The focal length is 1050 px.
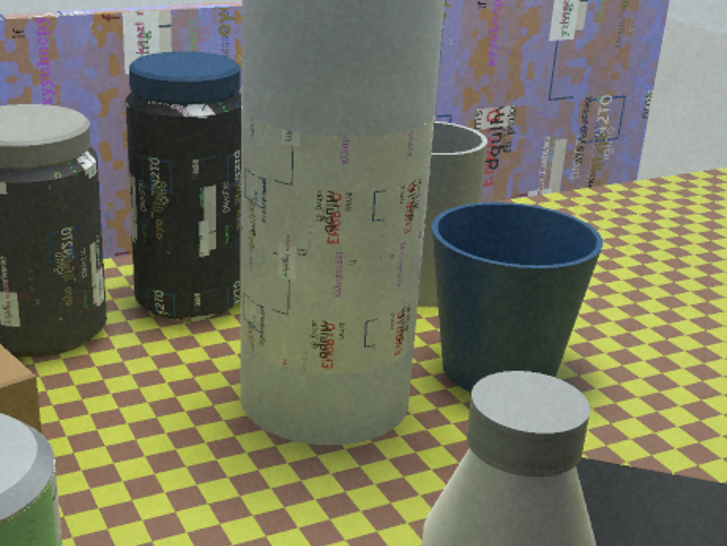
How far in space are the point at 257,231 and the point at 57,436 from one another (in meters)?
0.142

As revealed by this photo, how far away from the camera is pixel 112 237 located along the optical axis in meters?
0.991

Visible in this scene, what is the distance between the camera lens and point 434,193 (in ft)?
2.023

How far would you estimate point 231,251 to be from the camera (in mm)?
604

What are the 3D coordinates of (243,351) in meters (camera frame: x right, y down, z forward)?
(-0.059, 0.039, 0.515)

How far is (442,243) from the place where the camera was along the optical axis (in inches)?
20.88

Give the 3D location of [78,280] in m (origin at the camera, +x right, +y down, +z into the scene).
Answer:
(-0.153, 0.004, 0.555)

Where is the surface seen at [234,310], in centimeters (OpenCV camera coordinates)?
(-7.8, 2.2, 63.0)

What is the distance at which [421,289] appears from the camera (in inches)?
25.30

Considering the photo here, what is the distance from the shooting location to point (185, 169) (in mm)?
567

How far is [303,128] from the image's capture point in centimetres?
44.2

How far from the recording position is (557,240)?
0.579m

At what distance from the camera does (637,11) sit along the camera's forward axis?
117.9cm

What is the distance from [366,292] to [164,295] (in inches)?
6.73
